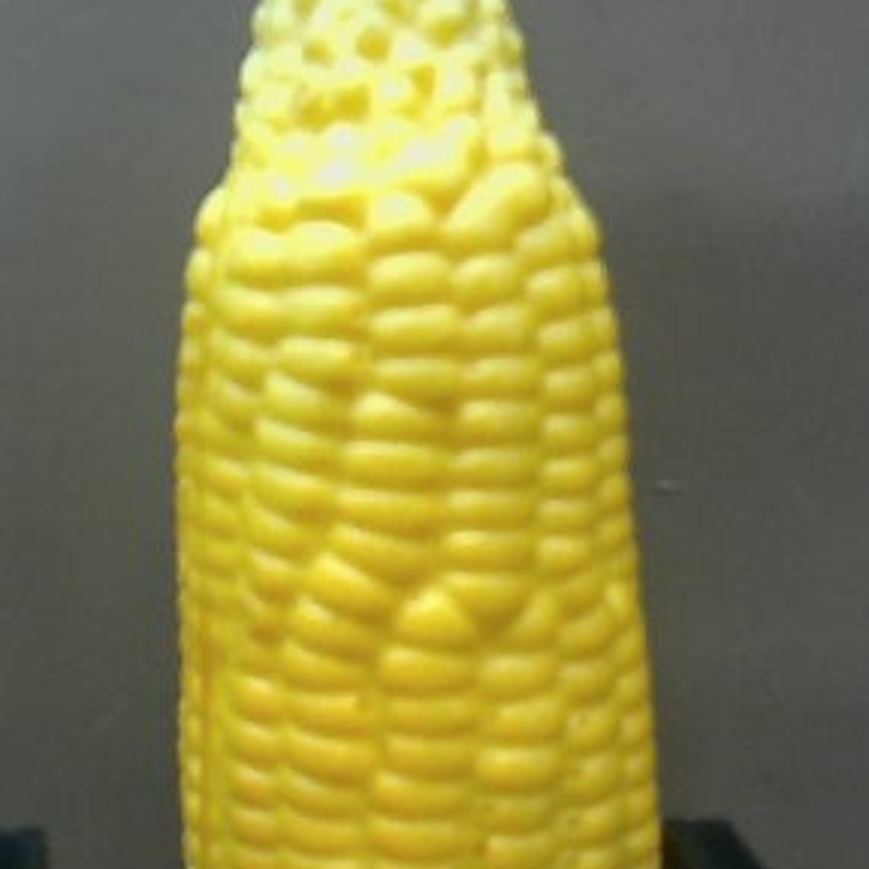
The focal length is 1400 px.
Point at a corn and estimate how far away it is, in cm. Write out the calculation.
Pixel: (420, 798)
Endpoints: (179, 463), (625, 446)
Apparent size = √((625 - 179)² + (463 - 446)²) = 446 px
Actual size ≈ 3.8 cm
Depth = focal length · actual size / apparent size = 1400 · 3.8 / 446 = 11.9 cm
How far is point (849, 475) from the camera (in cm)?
15.4
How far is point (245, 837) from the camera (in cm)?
12.1
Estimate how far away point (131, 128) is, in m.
0.156
